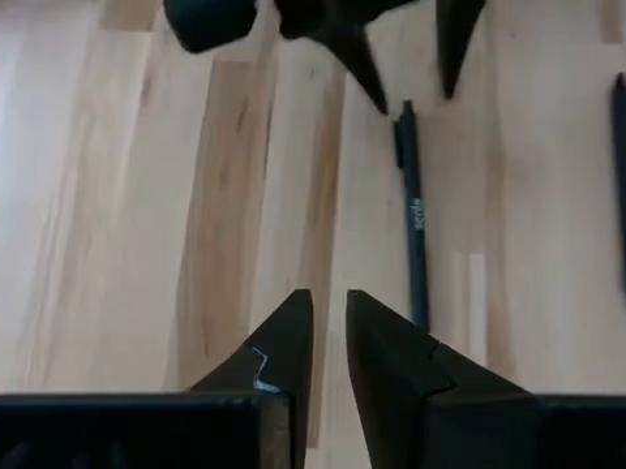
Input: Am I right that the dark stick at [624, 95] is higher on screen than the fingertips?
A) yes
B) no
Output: A
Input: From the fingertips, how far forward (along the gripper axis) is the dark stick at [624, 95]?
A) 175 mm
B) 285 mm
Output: A
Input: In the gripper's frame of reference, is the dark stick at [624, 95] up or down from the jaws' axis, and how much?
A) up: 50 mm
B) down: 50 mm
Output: A
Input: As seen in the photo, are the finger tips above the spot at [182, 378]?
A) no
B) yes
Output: B
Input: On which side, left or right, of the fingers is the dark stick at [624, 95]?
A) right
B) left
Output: A
